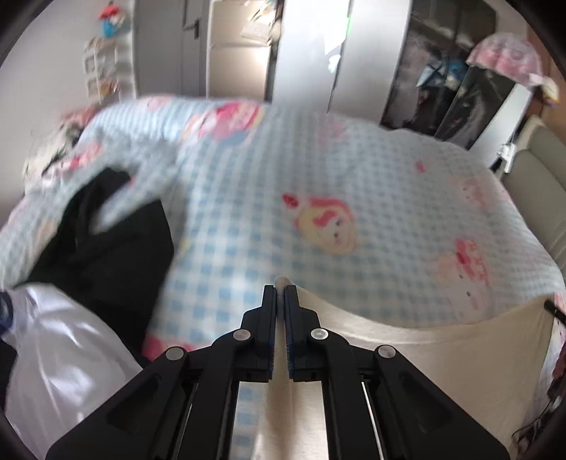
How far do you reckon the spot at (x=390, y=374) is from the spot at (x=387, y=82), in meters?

~1.547 meters

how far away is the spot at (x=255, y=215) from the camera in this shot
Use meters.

~0.314 meters

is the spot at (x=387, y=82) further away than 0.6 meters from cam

yes

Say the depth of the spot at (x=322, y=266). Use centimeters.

~27.9 centimeters

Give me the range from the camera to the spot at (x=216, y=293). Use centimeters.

~24.6 centimeters

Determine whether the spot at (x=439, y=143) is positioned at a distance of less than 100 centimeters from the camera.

yes

